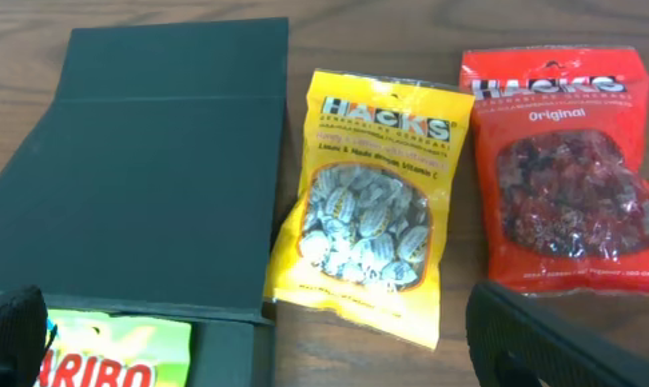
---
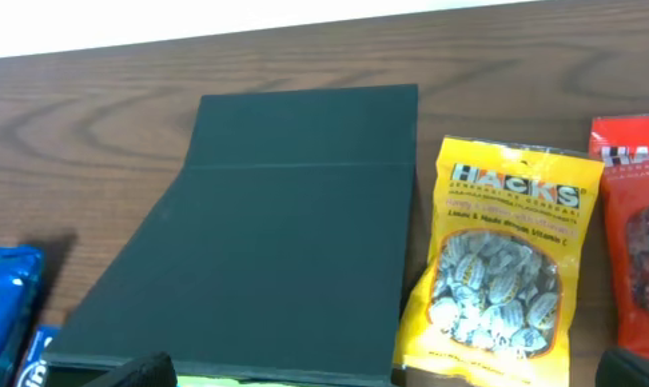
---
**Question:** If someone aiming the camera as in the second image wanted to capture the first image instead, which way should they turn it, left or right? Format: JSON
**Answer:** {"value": "right"}

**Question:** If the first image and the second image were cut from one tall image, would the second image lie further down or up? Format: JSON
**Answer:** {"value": "up"}

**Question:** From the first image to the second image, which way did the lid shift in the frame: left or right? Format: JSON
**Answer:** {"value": "right"}

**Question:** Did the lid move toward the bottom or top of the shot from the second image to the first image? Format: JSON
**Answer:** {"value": "top"}

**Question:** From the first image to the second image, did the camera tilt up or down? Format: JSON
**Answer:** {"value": "up"}

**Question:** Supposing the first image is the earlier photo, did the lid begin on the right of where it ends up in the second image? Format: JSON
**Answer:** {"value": "no"}

